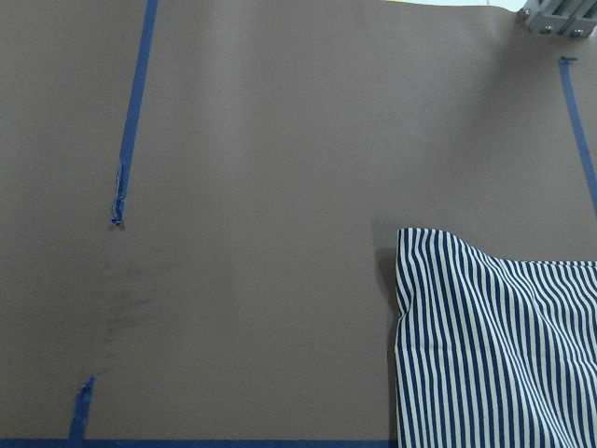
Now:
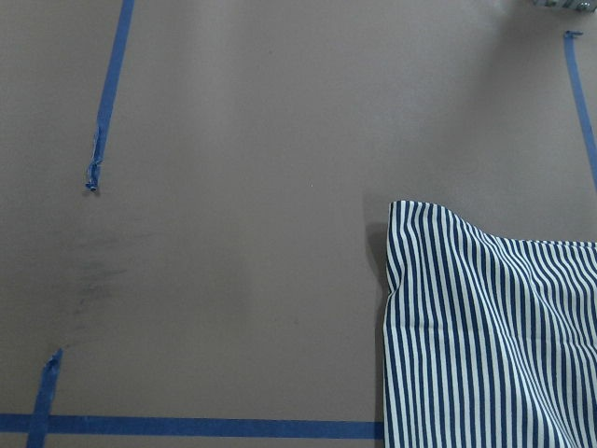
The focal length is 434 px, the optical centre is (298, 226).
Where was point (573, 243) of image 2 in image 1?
[574, 262]
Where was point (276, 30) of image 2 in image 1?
[285, 66]
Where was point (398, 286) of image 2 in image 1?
[408, 309]
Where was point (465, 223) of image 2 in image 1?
[470, 247]
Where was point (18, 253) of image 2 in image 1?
[50, 286]
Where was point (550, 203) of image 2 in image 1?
[551, 225]
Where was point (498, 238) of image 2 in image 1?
[502, 260]
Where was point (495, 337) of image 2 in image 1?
[502, 356]
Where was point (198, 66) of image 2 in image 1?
[212, 103]
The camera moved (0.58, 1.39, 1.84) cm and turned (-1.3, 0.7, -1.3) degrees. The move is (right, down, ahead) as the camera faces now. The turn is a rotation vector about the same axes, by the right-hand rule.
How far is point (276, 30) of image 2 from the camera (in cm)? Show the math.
Match in image 1: (285, 66)
Lens distortion: small
With the camera's turn undone = (285, 66) rotated by (1.3, -0.7, 1.3) degrees = (283, 54)
Shift in y = 54 − 30 = 24 px
Pixels from centre = 54 − 226 = -172 px
Depth = (focal length × move down − pixels from centre × move ahead) ÷ shift = (434 × 1.39 − (-172) × 1.84) ÷ 24 = (603.26 − (-316.48)) ÷ 24 = 919.74 ÷ 24 = 38.3 cm
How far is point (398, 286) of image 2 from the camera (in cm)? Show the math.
Match in image 1: (408, 309)
Lens distortion: small
With the camera's turn undone = (408, 309) rotated by (1.3, -0.7, 1.3) degrees = (400, 301)
Shift in y = 301 − 286 = 15 px
Pixels from centre = 301 − 226 = 75 px
Depth = (focal length × move down − pixels from centre × move ahead) ÷ shift = (434 × 1.39 − 75 × 1.84) ÷ 15 = (603.26 − 138) ÷ 15 = 465.26 ÷ 15 = 31.0 cm
